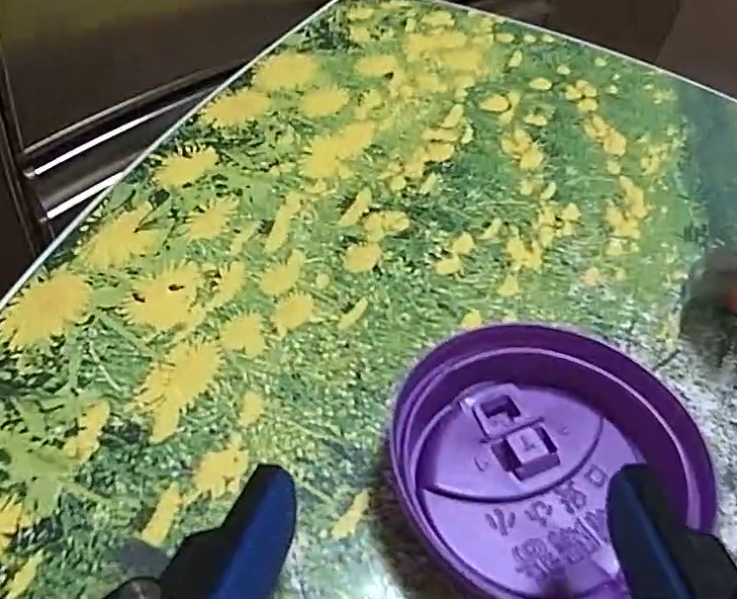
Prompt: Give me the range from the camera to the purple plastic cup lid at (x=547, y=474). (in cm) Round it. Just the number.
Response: 15

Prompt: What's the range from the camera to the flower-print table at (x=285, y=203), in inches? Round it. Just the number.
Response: 9

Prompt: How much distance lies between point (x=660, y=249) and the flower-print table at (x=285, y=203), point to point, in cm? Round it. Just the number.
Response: 15

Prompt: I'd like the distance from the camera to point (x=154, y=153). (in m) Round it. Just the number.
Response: 0.24

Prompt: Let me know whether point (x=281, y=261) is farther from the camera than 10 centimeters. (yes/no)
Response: Yes

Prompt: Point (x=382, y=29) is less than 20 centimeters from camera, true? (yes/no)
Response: No

